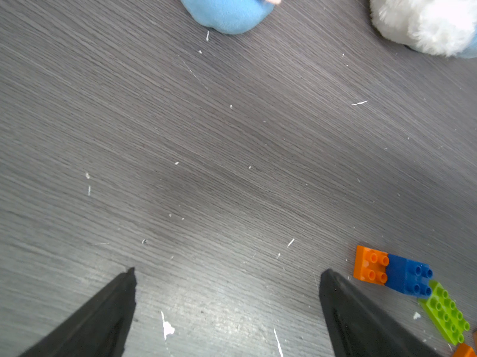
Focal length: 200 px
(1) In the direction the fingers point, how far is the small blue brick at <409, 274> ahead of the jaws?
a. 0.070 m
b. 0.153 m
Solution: a
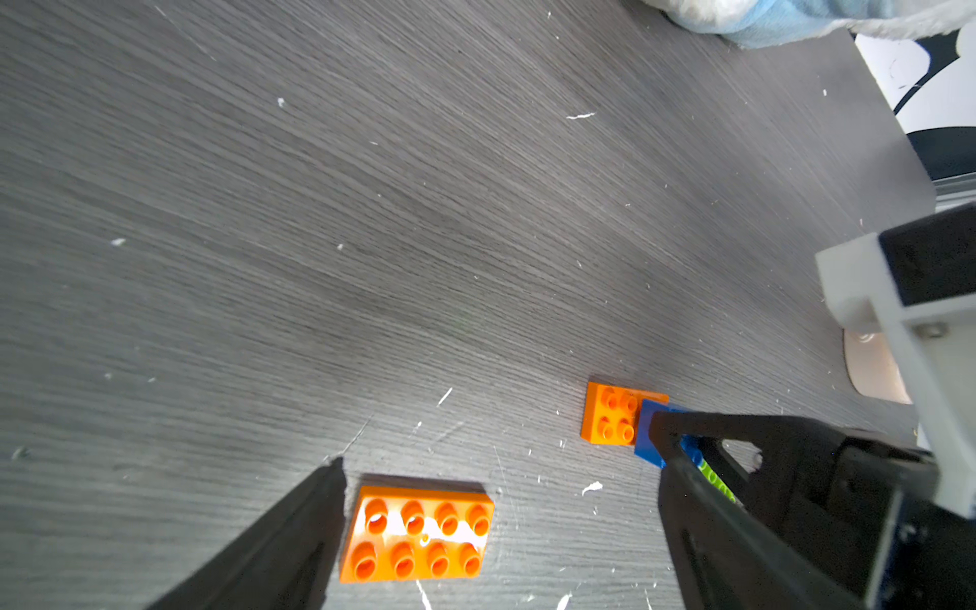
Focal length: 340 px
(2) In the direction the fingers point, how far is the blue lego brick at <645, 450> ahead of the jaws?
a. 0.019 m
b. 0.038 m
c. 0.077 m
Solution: c
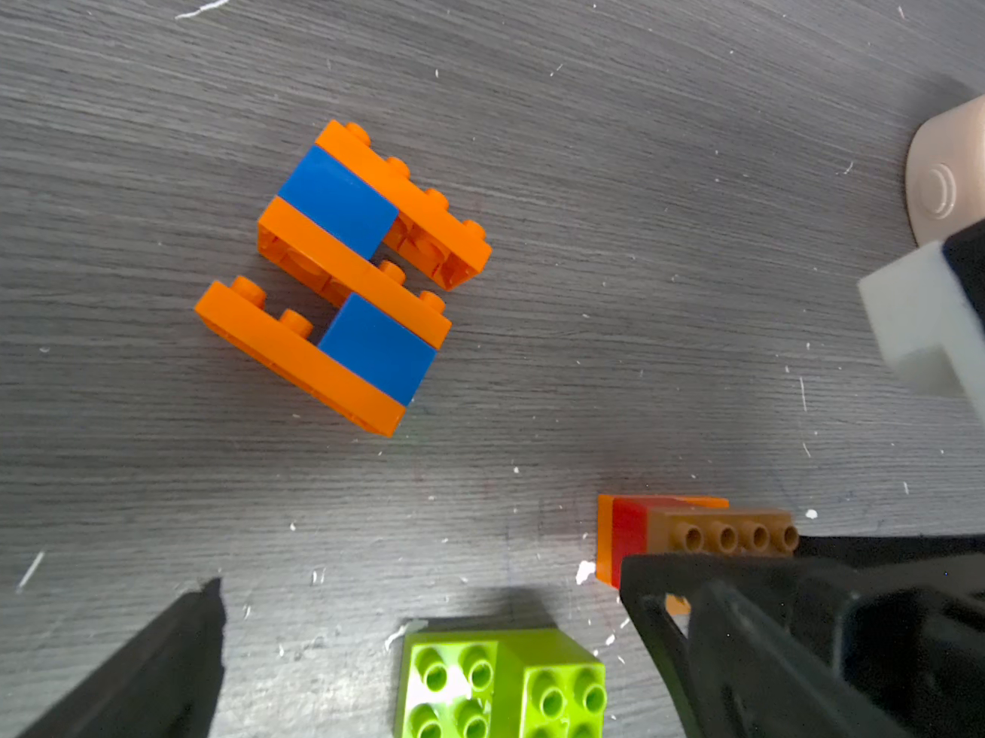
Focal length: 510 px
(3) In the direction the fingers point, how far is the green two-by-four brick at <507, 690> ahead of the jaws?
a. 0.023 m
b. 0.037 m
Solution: b
